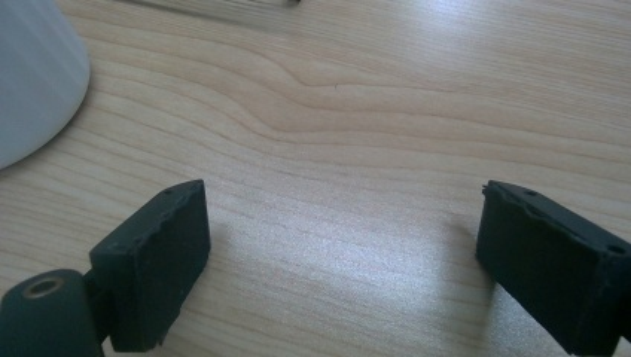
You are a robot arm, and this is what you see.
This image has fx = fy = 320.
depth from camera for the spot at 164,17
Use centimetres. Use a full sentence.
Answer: The spot at 164,17 lies at roughly 15.5 centimetres from the camera.
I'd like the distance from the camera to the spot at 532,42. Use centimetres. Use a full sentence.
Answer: The distance between the lens and the spot at 532,42 is 14.5 centimetres.
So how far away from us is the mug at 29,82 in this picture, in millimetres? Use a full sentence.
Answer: The camera sees the mug at 29,82 at a depth of 101 millimetres.
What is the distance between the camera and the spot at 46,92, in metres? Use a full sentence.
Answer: The distance from the camera to the spot at 46,92 is 0.108 metres.
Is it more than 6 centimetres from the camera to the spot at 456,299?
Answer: Yes
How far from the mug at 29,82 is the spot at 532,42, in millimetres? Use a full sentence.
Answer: As the crow flies, the spot at 532,42 to the mug at 29,82 is 196 millimetres.
